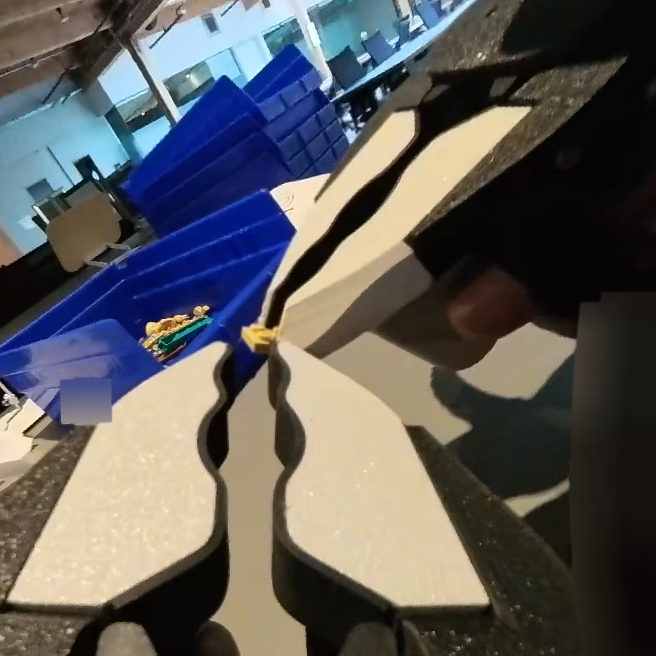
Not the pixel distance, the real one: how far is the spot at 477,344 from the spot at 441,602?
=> 4.2 inches
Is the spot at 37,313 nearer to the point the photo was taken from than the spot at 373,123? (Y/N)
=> N
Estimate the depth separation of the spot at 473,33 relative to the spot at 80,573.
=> 4.3 inches
